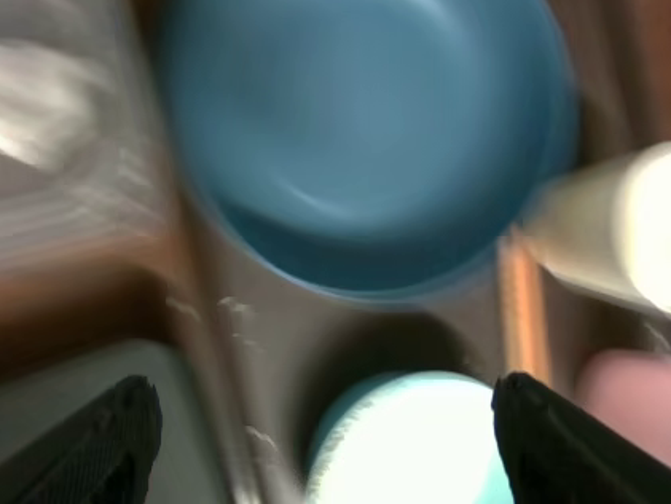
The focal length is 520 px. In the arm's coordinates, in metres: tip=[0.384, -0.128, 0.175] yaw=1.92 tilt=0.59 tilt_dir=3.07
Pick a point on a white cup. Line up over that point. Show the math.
White cup: pixel (643, 230)
Where the gripper would land: (228, 307)
Gap right in the picture ~ 0.178 m
Gap up in the picture ~ 0.041 m
Picture right, in the arm's axes = (cos(yaw), sin(yaw)) = (cos(1.92), sin(1.92)) = (-0.342, 0.940)
Picture up, in the arm's axes = (-sin(yaw), cos(yaw)) = (-0.940, -0.342)
Move = gap right * picture right + gap up * picture up = 0.178 * (-0.342, 0.940) + 0.041 * (-0.940, -0.342) = (-0.099, 0.153) m
Target = tip + move = (0.384, -0.128) + (-0.099, 0.153) = (0.285, 0.025) m
Distance to move = sqrt((-0.099)**2 + 0.153**2) = 0.182 m
Lined up before the move (within 0.02 m)? 0.182 >= 0.02, so no
